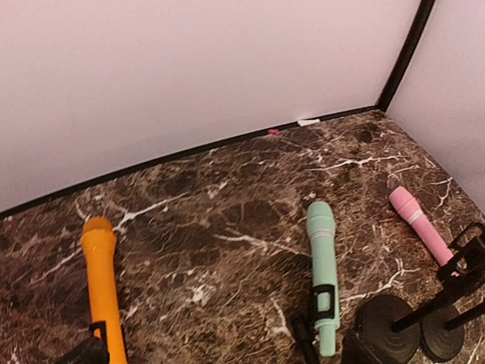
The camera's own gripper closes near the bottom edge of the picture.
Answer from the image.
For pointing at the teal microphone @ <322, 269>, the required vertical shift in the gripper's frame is down.
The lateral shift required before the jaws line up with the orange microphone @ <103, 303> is 13.2 cm to the left.
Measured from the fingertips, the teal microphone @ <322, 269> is 29.5 cm away.
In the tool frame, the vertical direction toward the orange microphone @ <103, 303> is down.
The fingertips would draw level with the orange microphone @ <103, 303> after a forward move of 16.2 cm.
